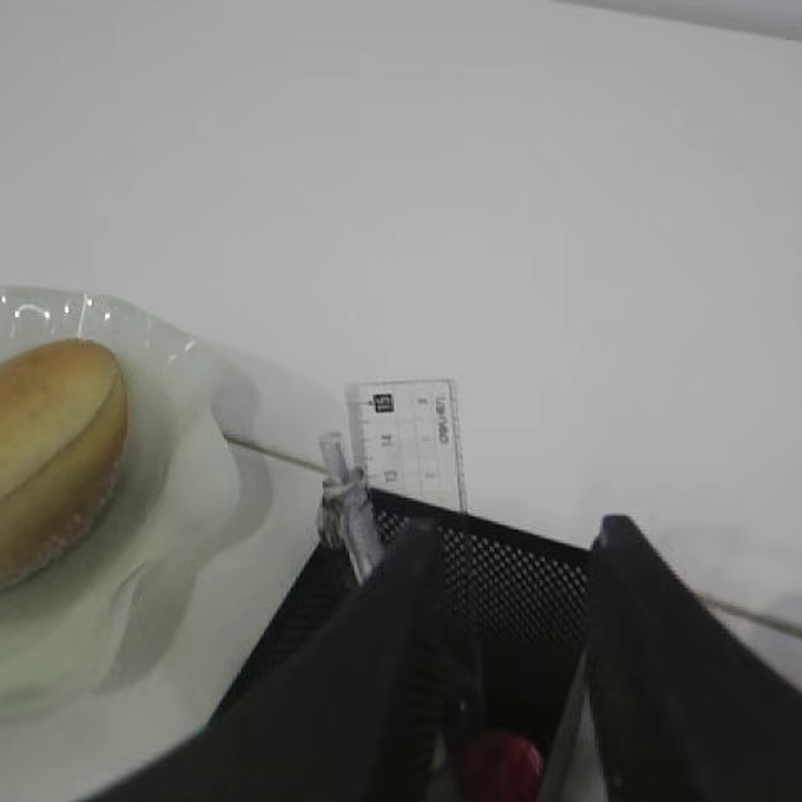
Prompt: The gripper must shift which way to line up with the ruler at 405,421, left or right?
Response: left

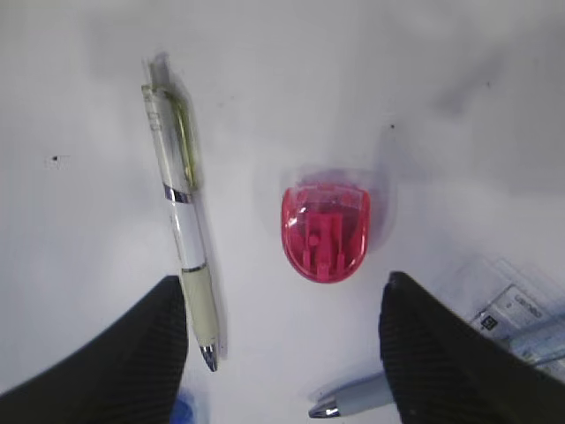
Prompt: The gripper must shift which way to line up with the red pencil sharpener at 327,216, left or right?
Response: right

